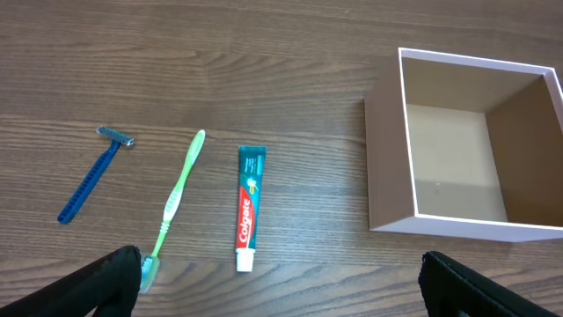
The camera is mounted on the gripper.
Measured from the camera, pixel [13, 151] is 330 mm away.
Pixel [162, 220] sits 319 mm from the camera.
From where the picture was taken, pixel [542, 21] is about 503 mm away.
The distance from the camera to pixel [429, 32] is 467 mm.
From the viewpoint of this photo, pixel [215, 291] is 298 mm away.
